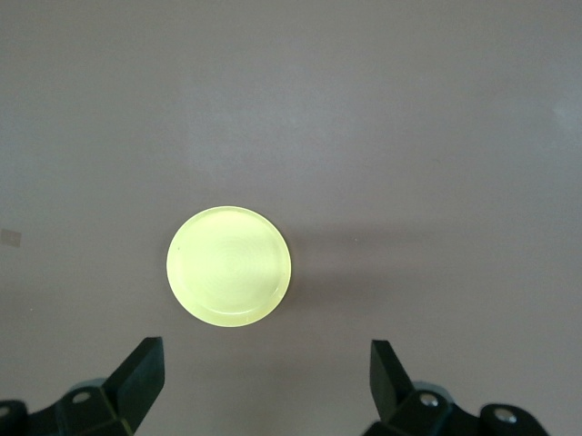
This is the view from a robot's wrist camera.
Determine the axial distance between the fingertips and the yellow plate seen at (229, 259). Round it. Reply in plain English.
To be level with the yellow plate, the gripper must still advance 37 centimetres.

Relative to where the hand is now, is the yellow plate left or right? Reply in plain English.
Compared with the jaws, the yellow plate is off to the left.

